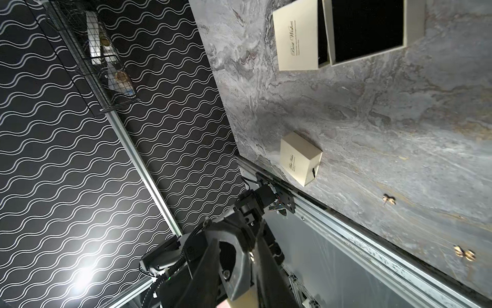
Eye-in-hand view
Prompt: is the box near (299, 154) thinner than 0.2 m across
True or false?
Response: True

